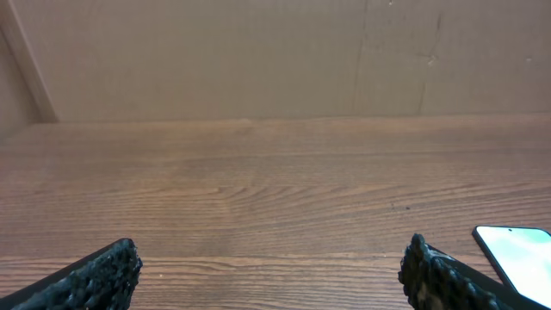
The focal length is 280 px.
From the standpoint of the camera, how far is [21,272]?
0.290m

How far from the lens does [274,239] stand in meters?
0.317

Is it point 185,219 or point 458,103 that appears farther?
point 458,103

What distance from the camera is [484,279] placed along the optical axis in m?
0.067

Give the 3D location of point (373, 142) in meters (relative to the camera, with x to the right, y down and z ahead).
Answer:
(0.177, -0.024, 0.510)

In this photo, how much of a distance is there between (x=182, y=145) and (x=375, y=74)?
0.406 meters

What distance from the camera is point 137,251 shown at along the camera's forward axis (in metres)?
0.308

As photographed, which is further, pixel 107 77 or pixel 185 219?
pixel 107 77

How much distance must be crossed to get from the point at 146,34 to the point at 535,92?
79.8cm

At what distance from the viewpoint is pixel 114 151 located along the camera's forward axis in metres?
0.509

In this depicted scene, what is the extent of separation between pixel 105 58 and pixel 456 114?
29.37 inches

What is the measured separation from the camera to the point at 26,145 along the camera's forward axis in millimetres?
545

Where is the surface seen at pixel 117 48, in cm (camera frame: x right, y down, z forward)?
(-31.0, -20.9, 54.2)

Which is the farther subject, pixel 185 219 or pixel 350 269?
pixel 185 219

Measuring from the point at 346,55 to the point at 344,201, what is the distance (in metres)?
0.315

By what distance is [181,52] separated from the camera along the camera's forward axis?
0.544 m

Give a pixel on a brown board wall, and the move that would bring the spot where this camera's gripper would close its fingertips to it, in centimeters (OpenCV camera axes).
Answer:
[275, 60], offset (0.1, -22.1, 45.7)

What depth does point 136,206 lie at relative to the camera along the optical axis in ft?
1.233
